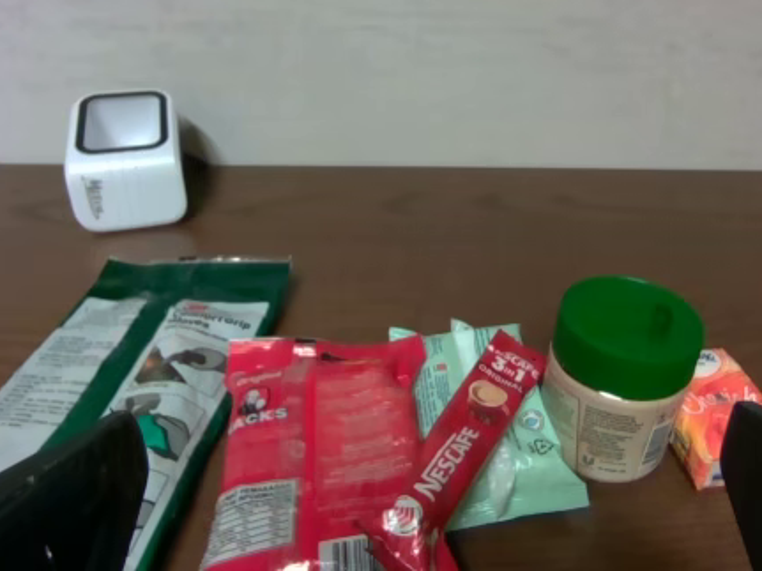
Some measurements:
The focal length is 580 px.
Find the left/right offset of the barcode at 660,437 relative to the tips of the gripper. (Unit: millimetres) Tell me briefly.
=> Estimate: 110 millimeters right.
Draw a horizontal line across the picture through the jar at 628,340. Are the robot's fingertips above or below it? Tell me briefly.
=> The robot's fingertips appear below the jar at 628,340 in the picture.
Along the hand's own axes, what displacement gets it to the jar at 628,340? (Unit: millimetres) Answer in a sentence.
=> Move 88 millimeters right, 68 millimeters down and 140 millimeters forward.
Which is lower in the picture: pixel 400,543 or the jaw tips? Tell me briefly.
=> In the picture, pixel 400,543 appears lower than the jaw tips.
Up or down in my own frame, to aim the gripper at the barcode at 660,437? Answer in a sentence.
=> It's down in the gripper's frame.
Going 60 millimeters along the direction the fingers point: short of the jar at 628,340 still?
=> Yes.
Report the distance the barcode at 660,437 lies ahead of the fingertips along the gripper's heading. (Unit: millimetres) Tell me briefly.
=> The barcode at 660,437: 137 millimeters.
